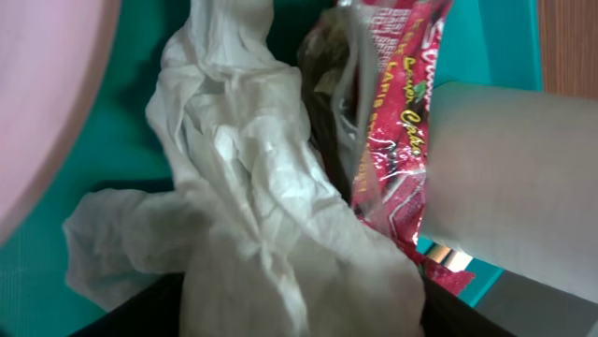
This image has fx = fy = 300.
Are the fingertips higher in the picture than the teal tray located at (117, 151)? No.
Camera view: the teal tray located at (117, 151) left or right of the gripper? I'd say left.
